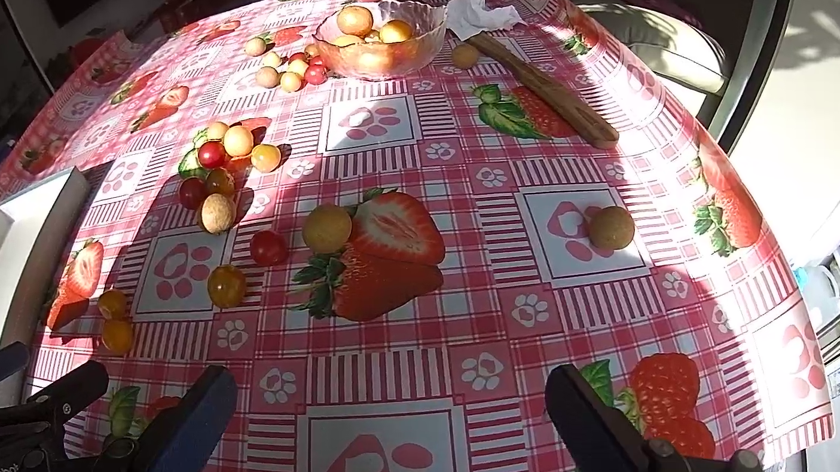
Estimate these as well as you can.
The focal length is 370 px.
1. Give an estimate of the distance between the white tissue at (466, 16) and the yellow fruit at (327, 229).
307 mm
2. Estimate how far from the lens the white tissue is.
326 mm
3. Please identify which of the yellow fruit at (327, 229) and the wooden stick at (573, 110) is nearest the camera.
The yellow fruit
